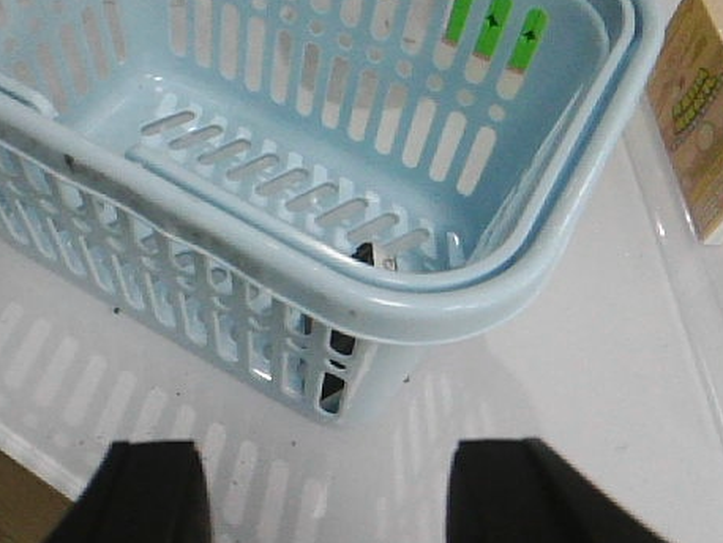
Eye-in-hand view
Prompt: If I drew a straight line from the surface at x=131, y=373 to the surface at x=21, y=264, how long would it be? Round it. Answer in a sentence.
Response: The direct distance between the surface at x=131, y=373 and the surface at x=21, y=264 works out to 10 cm.

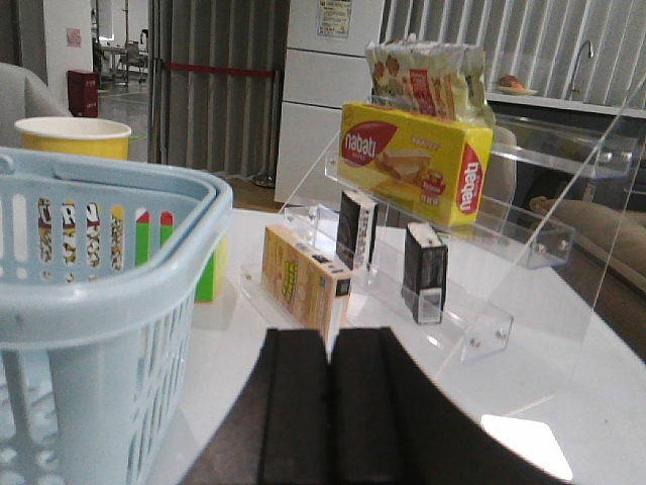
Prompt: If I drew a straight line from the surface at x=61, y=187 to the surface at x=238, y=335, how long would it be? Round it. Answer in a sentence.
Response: The direct distance between the surface at x=61, y=187 and the surface at x=238, y=335 works out to 23 cm.

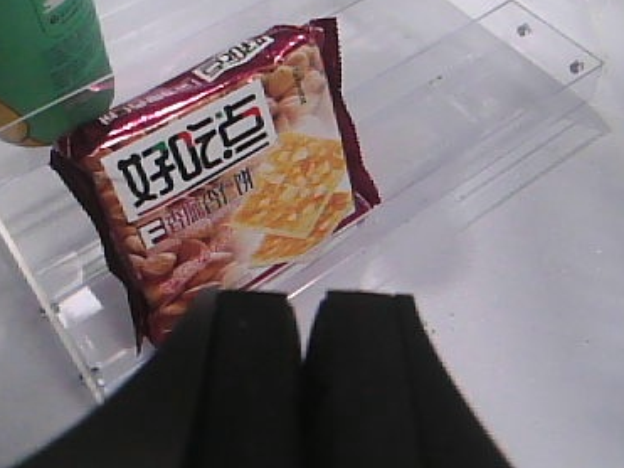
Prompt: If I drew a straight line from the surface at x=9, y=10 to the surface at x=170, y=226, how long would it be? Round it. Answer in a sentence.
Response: The direct distance between the surface at x=9, y=10 and the surface at x=170, y=226 works out to 11 cm.

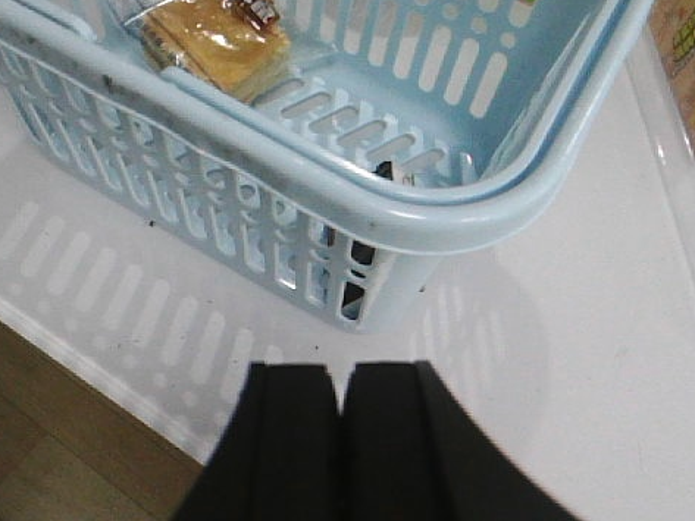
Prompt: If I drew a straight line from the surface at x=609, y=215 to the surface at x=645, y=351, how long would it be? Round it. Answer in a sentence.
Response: The direct distance between the surface at x=609, y=215 and the surface at x=645, y=351 works out to 9 cm.

